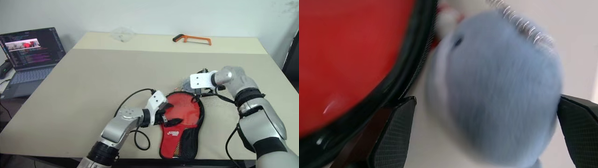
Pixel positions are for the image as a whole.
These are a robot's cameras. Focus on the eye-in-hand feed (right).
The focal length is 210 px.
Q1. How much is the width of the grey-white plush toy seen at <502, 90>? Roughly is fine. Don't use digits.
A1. Sixty-two millimetres.

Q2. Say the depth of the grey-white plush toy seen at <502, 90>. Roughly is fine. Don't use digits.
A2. Eighty-five millimetres.

